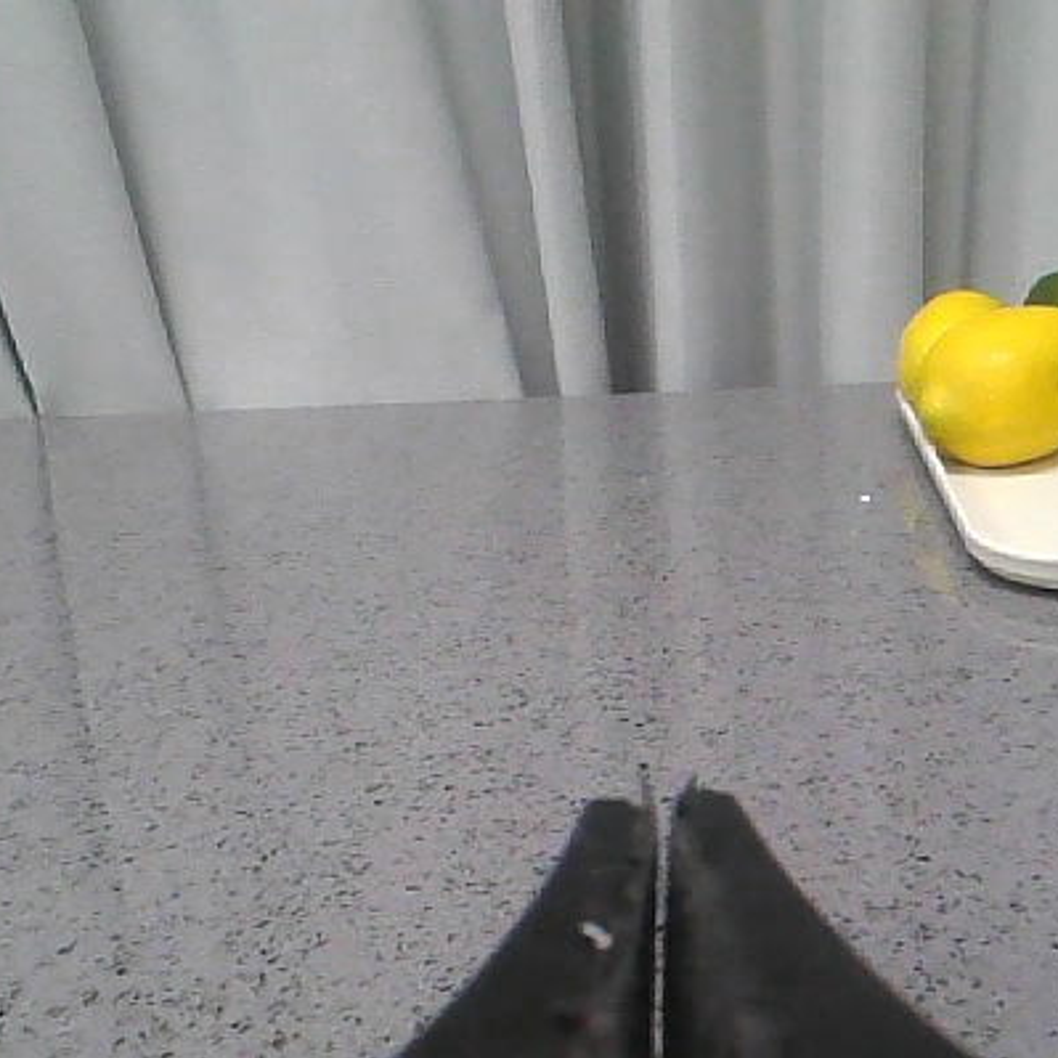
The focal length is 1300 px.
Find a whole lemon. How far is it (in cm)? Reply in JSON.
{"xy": [1011, 383], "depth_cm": 49.9}
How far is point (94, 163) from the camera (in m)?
0.689
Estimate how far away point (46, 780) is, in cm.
34.3
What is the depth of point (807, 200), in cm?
69.6
